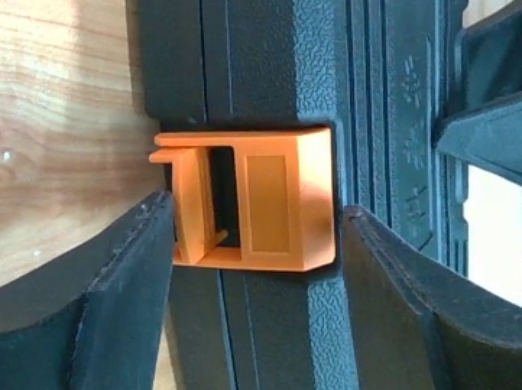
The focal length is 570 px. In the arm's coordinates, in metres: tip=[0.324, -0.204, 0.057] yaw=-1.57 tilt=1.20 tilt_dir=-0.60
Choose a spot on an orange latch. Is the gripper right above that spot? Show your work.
Orange latch: at (284, 171)
Where the gripper would land: (256, 211)
Offset right in the picture ≈ 0.002 m
Offset up in the picture ≈ 0.011 m
Picture right, in the arm's axes = (cos(yaw), sin(yaw)) = (cos(-1.57), sin(-1.57)) = (0.001, -1.000)
Picture up, in the arm's axes = (-sin(yaw), cos(yaw)) = (1.000, 0.001)
Move = offset right · picture right + offset up · picture up = 0.002 · (0.001, -1.000) + 0.011 · (1.000, 0.001) = (0.011, -0.002) m
Target = tip + move = (0.324, -0.204) + (0.011, -0.002) = (0.335, -0.206) m
Length of the move = √(0.011² + (-0.002)²) = 0.011 m
Lined up (within 0.02 m)? 0.011 < 0.02, so yes
